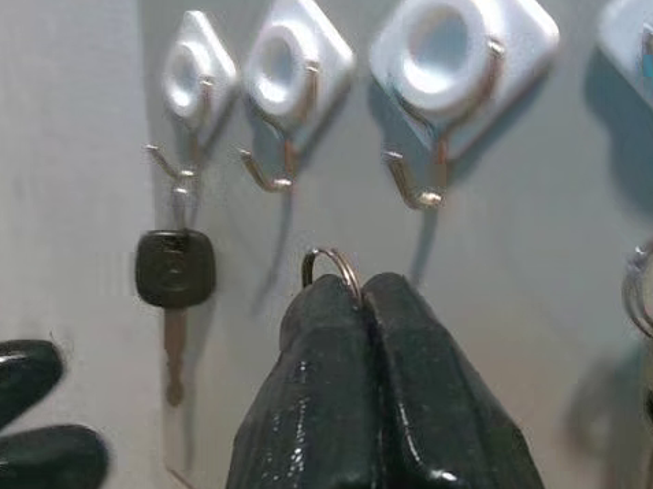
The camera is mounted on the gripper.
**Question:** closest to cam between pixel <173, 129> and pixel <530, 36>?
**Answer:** pixel <530, 36>

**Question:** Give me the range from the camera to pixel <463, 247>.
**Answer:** 0.144 m

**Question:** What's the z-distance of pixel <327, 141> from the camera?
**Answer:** 0.175 m

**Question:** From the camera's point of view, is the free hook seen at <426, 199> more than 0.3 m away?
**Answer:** no

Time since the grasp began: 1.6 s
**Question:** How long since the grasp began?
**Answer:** 1.6 s

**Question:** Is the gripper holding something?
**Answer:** Yes, it is holding something between its fingertips.

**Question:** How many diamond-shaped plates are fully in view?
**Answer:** Three diamond-shaped plates are fully in view.

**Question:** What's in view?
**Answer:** Metal hooks, a key, metal rings, black gripper fingers

